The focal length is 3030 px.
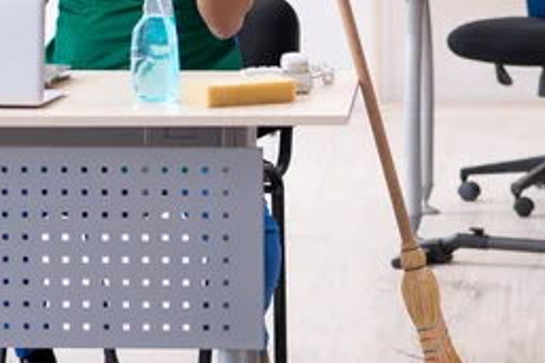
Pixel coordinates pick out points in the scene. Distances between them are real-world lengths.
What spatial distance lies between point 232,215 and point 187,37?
833 millimetres

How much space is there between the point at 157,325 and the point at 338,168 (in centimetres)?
434

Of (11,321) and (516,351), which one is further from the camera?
(516,351)

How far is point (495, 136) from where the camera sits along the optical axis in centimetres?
956

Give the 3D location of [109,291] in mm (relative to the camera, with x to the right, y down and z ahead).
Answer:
(-242, 164, 4507)

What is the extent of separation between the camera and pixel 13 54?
432cm

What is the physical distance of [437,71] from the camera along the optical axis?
34.4ft

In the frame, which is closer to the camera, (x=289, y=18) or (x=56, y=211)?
(x=56, y=211)

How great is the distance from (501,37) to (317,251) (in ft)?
3.22

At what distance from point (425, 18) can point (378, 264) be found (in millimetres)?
698

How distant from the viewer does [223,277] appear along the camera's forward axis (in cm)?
447

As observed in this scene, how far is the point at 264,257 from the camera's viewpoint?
452 cm

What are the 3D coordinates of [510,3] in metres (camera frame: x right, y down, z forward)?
(0.82, -0.61, 10.42)

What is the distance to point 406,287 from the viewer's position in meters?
4.80

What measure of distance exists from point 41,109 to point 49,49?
103 cm

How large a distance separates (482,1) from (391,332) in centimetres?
441

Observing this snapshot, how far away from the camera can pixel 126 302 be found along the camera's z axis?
4501mm

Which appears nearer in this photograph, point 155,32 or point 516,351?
point 155,32

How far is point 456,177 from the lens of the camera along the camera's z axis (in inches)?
338

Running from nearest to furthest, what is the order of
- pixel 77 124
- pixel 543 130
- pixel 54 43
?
pixel 77 124 → pixel 54 43 → pixel 543 130

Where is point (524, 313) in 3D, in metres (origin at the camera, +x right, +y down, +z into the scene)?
(0.53, 0.27, 6.34)

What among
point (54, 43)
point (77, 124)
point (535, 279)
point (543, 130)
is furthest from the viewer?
point (543, 130)

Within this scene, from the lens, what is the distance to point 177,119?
14.0 ft
